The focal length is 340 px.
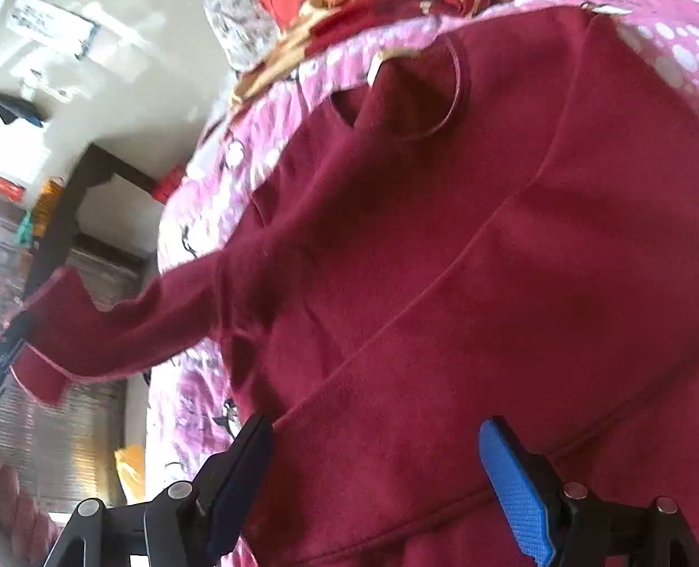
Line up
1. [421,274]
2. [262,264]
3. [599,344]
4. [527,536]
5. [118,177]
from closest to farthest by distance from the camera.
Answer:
[527,536] → [599,344] → [421,274] → [262,264] → [118,177]

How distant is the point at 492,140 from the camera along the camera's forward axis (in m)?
0.181

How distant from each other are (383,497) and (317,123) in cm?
25.9

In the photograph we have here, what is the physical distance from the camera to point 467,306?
169mm

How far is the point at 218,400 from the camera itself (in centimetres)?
25.9

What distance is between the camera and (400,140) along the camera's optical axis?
200 mm

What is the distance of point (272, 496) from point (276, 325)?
116 mm

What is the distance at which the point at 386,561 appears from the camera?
14.0cm

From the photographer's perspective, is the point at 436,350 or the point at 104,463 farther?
the point at 104,463

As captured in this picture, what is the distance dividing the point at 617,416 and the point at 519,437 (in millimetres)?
48

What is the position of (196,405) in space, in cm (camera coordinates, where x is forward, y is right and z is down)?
(26.7, -13.6, 10.2)

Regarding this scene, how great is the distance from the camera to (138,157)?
1.329 m

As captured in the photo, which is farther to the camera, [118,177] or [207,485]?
[118,177]

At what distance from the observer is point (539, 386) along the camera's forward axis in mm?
134

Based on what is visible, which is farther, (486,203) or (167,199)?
(167,199)

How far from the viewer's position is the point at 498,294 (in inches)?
6.39

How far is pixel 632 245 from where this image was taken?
124mm

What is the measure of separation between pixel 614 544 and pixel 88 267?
2447 mm

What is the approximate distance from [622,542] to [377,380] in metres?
0.141

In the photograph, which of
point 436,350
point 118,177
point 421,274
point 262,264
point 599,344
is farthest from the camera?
point 118,177

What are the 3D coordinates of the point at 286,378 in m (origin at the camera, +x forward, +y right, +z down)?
(0.221, -0.043, 0.062)

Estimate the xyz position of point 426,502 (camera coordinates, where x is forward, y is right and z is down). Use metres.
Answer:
(0.131, 0.035, 0.099)

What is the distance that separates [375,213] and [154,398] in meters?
0.322
